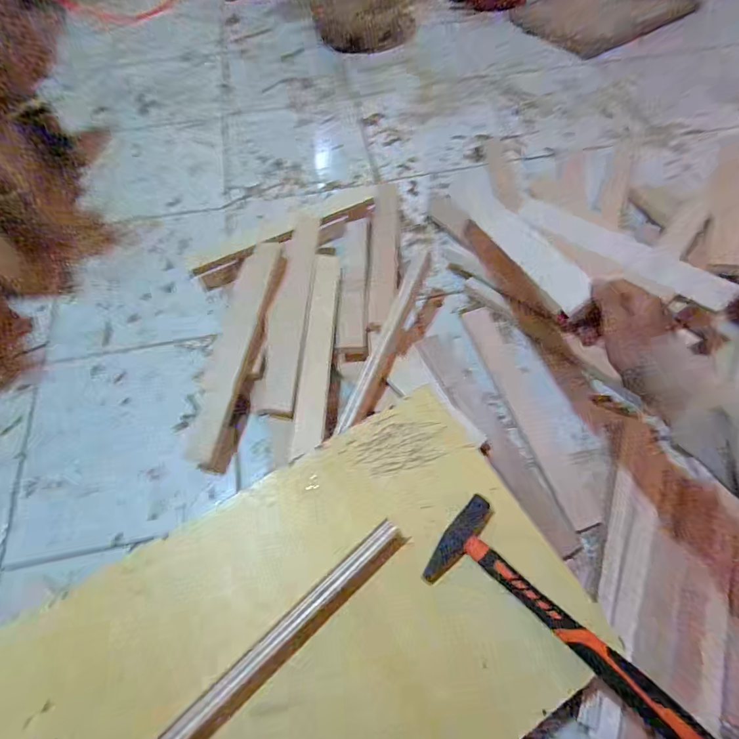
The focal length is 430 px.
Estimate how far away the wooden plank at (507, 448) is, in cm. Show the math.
Endpoints: (428, 336), (577, 553)
True size ≈ 36.6 cm
Apparent size = √((577 - 428)² + (553 - 336)²) = 263 px
Distance from the camera = focal length × true size / apparent size = 430 × 36.6 / 263 = 59.8 cm
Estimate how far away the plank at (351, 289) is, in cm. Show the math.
Endpoints: (355, 220), (351, 361)
True size ≈ 22.4 cm
Apparent size = √((355 - 351)² + (361 - 220)²) = 141 px
Distance from the camera = focal length × true size / apparent size = 430 × 22.4 / 141 = 68.3 cm
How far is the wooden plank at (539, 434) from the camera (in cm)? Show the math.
Endpoints: (476, 309), (594, 526)
True size ≈ 35.2 cm
Apparent size = √((594 - 476)² + (526 - 309)²) = 247 px
Distance from the camera = focal length × true size / apparent size = 430 × 35.2 / 247 = 61.3 cm
